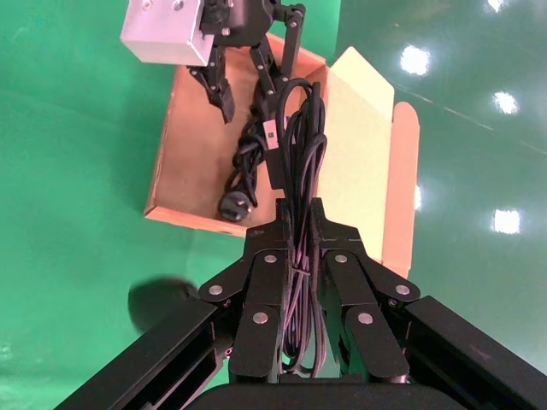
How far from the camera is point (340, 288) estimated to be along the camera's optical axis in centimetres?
10.1

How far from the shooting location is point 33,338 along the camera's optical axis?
0.333 m

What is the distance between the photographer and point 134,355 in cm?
7.9

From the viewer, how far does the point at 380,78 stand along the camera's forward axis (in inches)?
21.17

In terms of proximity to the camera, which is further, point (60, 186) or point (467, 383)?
point (60, 186)

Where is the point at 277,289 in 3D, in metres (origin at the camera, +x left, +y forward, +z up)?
(-0.001, 0.100, -0.023)

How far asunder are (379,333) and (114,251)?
344 millimetres

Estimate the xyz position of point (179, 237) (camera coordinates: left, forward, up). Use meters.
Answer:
(0.102, 0.407, -0.035)

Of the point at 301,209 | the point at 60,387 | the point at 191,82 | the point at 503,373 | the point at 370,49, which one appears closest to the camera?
the point at 503,373

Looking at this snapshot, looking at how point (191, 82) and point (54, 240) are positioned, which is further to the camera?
point (191, 82)

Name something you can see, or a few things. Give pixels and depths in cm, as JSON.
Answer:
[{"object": "box", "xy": [195, 154], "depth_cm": 42.7}]

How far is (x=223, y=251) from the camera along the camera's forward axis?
0.428m

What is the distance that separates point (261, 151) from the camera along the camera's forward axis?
452 millimetres

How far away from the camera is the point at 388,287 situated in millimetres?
102

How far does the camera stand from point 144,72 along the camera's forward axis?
0.415m

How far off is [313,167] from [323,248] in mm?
41

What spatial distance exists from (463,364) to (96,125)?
15.51 inches

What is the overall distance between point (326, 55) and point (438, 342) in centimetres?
52.0
